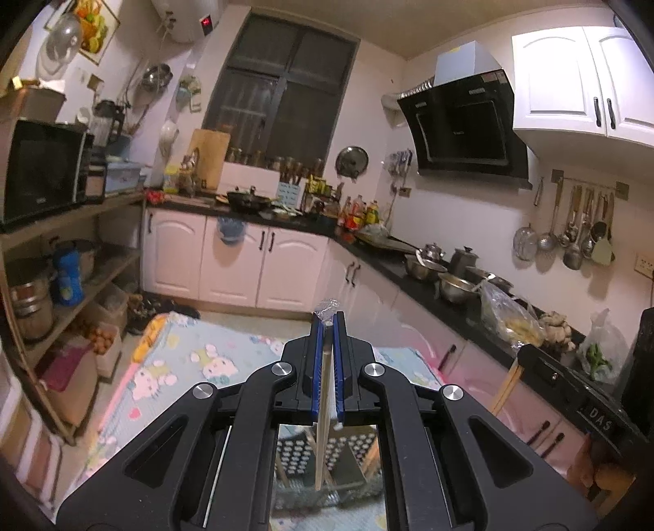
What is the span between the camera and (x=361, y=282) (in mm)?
1268

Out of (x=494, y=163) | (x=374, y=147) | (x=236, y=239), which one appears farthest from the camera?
(x=374, y=147)

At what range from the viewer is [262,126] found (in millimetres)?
1941

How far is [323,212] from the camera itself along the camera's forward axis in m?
2.06

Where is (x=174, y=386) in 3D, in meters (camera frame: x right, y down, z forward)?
(-0.295, 0.245, 0.379)

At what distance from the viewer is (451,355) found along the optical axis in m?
0.67

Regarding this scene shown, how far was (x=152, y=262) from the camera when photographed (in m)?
1.36

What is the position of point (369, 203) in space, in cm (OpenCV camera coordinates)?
(38.4, -50.8, 218.7)

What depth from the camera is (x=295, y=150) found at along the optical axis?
80.79 inches

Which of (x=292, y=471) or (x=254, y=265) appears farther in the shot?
(x=254, y=265)

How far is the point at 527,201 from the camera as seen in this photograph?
91.8 centimetres

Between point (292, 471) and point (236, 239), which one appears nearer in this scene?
point (292, 471)

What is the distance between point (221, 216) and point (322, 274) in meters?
0.78

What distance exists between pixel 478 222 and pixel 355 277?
763 millimetres

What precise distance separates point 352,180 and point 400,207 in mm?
530

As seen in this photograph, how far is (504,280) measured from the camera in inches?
37.68

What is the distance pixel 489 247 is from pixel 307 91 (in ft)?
6.46
